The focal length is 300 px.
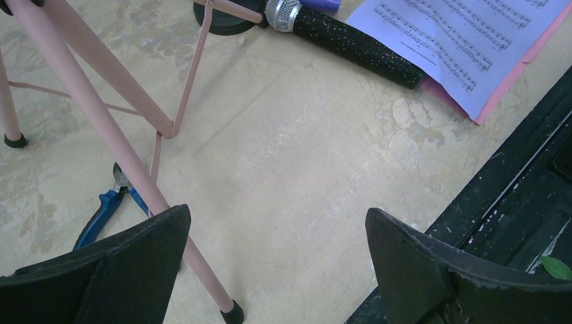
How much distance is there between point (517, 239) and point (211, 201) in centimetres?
35.0

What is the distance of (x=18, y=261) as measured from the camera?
345 mm

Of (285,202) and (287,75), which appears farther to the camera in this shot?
(287,75)

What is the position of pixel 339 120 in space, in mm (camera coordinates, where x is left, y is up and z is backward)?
(-71, 55, -386)

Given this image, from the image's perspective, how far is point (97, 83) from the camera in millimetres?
426

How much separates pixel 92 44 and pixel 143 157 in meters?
0.19

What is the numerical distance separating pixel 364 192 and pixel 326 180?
0.05 metres

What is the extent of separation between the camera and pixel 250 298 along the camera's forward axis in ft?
1.05

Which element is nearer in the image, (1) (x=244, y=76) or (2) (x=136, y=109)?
(2) (x=136, y=109)

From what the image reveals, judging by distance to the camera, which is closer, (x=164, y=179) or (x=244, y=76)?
(x=164, y=179)

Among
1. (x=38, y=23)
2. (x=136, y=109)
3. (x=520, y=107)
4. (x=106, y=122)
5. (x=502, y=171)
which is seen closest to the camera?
(x=38, y=23)

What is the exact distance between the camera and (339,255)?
329 mm

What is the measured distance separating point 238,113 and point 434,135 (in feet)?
0.84

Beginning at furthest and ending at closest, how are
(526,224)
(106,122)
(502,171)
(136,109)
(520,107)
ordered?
1. (520,107)
2. (502,171)
3. (526,224)
4. (136,109)
5. (106,122)

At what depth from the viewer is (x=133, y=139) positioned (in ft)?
1.29

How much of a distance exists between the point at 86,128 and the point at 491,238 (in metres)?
0.52

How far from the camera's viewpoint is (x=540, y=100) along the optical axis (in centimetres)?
38.1

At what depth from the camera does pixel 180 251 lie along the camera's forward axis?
0.443ft

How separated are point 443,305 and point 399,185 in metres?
0.30

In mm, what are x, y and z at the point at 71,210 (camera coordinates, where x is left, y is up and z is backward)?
(262, -59, -363)

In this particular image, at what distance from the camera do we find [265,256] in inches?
13.10

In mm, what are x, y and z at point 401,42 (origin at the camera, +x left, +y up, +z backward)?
(-149, 153, -377)

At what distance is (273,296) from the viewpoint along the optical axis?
318 mm
